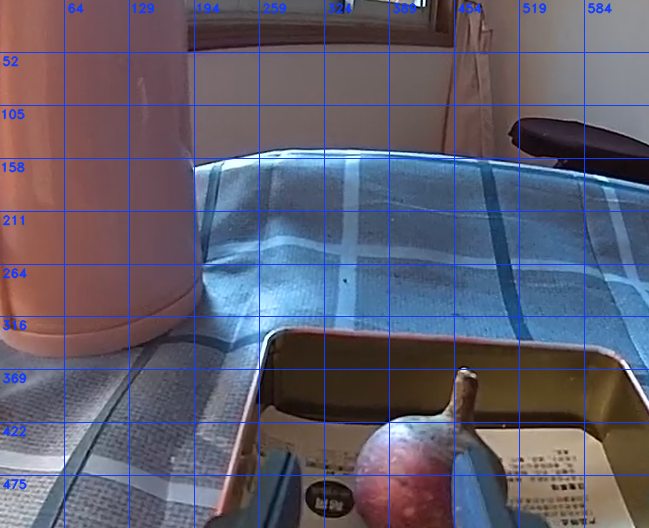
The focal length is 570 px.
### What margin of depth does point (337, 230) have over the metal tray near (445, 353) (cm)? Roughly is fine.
16 cm

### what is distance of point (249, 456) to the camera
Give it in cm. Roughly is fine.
18 cm

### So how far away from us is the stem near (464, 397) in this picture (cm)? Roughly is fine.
18 cm

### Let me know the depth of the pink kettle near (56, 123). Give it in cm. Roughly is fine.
24 cm

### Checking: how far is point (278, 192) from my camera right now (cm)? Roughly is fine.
41 cm

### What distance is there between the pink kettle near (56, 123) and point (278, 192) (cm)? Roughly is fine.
19 cm

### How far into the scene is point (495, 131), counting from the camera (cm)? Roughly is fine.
256 cm

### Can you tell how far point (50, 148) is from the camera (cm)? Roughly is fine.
25 cm

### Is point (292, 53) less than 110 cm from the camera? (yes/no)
no

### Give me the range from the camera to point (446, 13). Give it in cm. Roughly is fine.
220 cm

